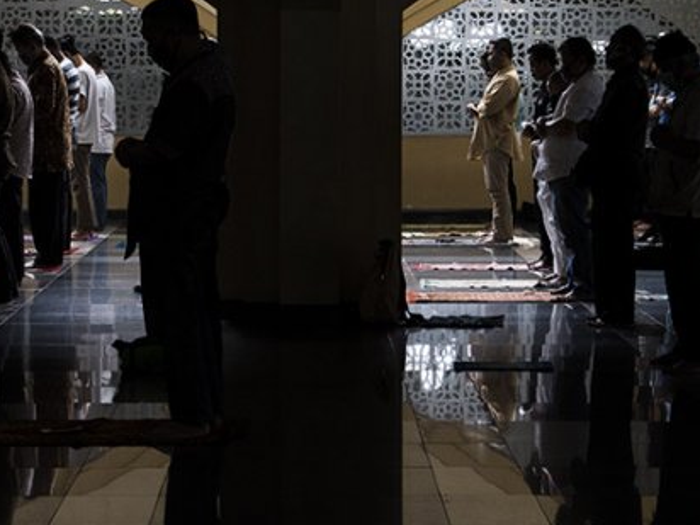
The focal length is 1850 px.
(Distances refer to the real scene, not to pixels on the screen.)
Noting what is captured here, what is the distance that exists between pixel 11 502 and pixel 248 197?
4410 mm

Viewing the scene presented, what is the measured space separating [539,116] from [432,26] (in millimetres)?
6212

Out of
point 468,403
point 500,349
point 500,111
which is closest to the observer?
point 468,403

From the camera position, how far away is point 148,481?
5827 mm

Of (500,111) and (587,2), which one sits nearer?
(500,111)

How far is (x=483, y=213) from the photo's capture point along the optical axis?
18441 millimetres

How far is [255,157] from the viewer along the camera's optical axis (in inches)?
382

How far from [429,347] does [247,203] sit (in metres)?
1.49

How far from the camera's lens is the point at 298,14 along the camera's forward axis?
948 cm

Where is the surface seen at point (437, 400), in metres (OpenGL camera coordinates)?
(0.35, -0.55, -7.39)

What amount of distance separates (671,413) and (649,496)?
1450mm

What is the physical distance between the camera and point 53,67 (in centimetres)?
1216

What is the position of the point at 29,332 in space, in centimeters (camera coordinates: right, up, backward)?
(-161, -35, -925)

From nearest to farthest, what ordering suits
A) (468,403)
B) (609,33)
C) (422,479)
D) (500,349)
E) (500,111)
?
(422,479)
(468,403)
(500,349)
(500,111)
(609,33)

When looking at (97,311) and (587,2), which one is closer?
(97,311)

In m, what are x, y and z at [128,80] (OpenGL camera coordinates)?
(-2.19, 1.80, -18.30)

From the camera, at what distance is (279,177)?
9.59 m

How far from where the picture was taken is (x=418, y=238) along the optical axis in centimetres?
1552

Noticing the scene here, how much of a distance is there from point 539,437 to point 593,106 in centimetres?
431

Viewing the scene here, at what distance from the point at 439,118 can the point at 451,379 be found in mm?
10887

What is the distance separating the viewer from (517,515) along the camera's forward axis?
542 cm

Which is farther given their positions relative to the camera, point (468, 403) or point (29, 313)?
point (29, 313)

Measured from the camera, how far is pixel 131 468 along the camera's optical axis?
19.8 feet
